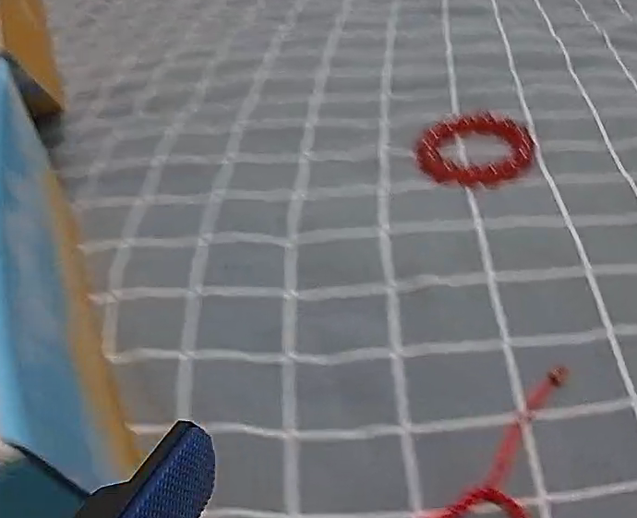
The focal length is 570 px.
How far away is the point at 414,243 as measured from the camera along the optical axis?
0.288m

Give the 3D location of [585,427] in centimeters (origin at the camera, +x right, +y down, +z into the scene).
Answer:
(10.8, 7.0, 20.8)

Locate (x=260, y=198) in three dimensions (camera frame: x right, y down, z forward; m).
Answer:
(-0.034, -0.035, 0.330)

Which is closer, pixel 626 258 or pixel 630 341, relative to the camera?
pixel 630 341

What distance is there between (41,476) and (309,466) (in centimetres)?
12.1

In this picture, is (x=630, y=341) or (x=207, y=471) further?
(x=630, y=341)

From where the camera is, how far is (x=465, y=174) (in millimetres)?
318

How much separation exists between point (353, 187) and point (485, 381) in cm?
14.4

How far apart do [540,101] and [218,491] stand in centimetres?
32.8

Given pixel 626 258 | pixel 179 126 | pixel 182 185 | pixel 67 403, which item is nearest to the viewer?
pixel 67 403

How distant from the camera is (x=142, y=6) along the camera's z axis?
0.617 m

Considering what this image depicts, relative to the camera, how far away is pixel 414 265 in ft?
0.914

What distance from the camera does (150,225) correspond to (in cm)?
32.6

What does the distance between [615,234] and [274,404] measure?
0.642 ft

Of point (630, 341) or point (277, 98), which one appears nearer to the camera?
point (630, 341)

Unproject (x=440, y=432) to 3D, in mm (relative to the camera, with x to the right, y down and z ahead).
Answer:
(48, 71, 221)

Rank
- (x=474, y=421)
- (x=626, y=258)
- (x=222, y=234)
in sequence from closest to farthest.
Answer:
(x=474, y=421)
(x=626, y=258)
(x=222, y=234)

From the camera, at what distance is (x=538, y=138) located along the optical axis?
0.341 meters

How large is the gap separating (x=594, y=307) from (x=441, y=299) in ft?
0.242

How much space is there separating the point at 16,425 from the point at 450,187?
25.9cm

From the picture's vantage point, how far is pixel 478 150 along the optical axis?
13.42 inches

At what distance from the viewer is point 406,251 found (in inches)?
11.25

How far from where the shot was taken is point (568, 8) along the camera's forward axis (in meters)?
0.500
